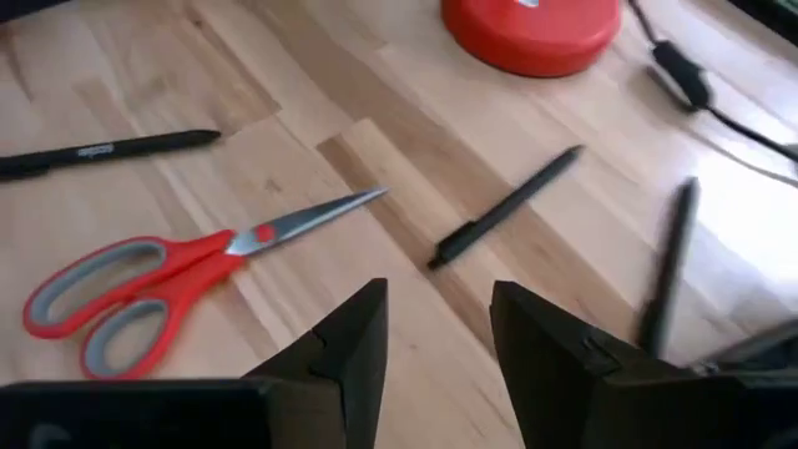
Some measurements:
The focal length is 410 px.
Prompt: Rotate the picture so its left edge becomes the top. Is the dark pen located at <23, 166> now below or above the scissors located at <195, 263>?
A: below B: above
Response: B

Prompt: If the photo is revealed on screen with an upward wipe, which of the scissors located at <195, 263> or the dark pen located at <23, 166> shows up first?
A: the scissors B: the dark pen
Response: A

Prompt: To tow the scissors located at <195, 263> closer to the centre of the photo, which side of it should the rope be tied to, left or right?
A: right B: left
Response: A

